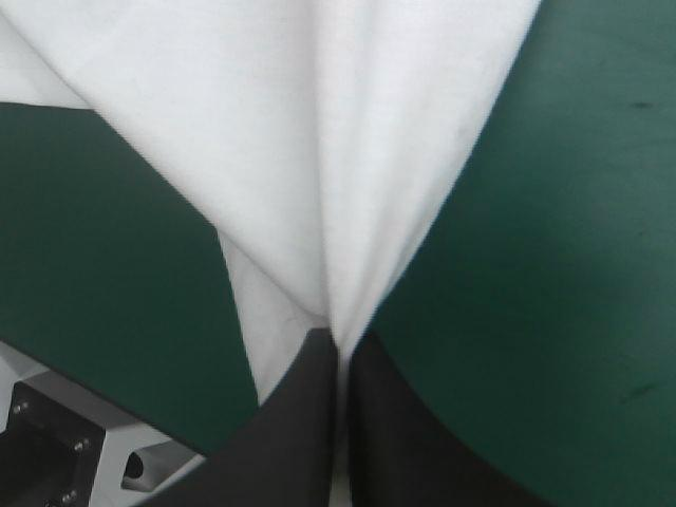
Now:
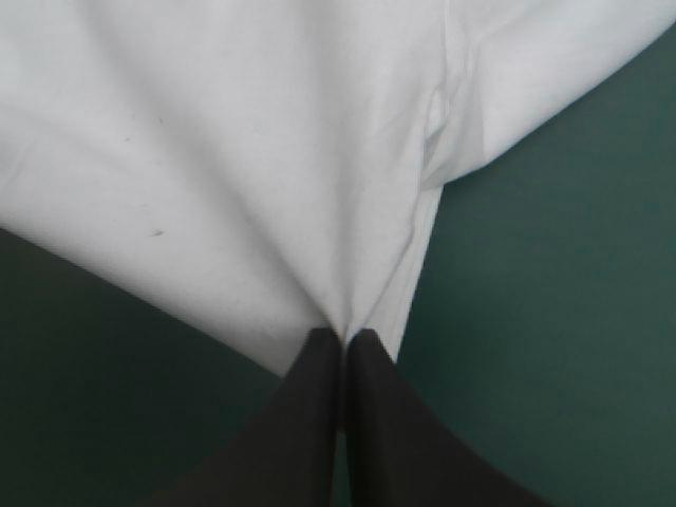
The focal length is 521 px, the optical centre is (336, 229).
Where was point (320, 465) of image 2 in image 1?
on the gripper
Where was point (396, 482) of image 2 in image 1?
on the gripper
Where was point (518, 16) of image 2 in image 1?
out of view
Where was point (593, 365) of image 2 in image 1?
out of view
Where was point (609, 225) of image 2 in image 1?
out of view
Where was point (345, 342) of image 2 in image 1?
on the gripper
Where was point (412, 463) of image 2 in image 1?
on the gripper
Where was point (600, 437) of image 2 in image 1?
out of view
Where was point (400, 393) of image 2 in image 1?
on the gripper
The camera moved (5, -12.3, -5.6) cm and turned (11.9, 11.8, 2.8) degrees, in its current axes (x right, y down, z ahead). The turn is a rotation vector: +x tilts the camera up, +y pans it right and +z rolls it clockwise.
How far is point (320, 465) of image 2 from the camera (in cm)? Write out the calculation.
In image 1: it moves with the camera, so can't triangulate
Estimated depth ≈ 6.8 cm
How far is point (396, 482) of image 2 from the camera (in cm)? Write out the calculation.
In image 1: it moves with the camera, so can't triangulate
Estimated depth ≈ 6.4 cm
